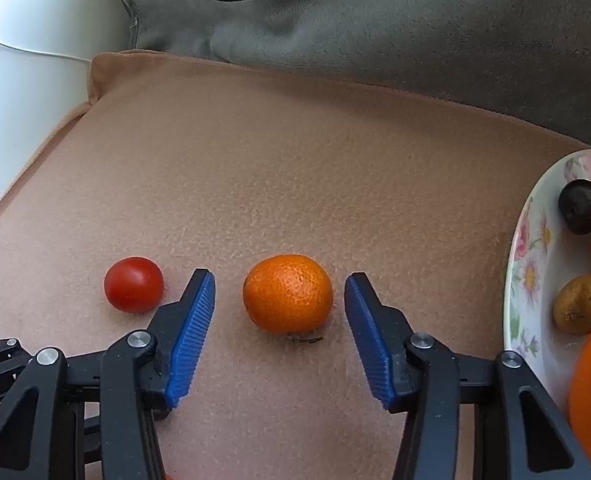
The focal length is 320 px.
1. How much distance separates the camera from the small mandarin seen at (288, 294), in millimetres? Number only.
118
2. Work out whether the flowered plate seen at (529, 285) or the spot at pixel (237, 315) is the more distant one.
spot at pixel (237, 315)
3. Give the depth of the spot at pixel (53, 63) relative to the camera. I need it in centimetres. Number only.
23.2
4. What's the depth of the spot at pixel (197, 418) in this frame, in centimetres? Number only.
12.7
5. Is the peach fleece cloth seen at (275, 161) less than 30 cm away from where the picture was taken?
Yes.
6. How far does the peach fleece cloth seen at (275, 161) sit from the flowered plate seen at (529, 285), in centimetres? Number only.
15.4
